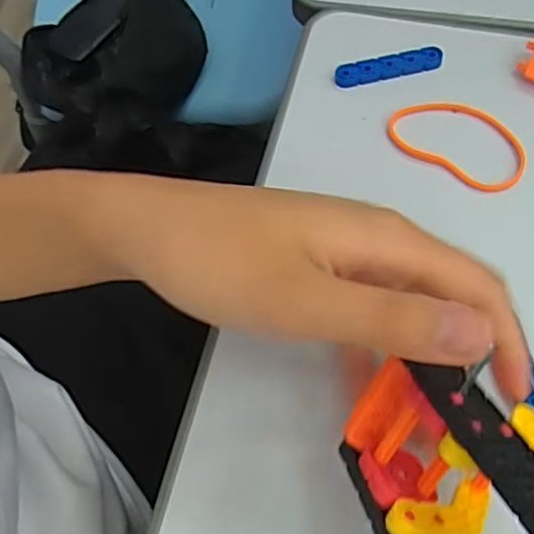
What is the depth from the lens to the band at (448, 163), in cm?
33.5
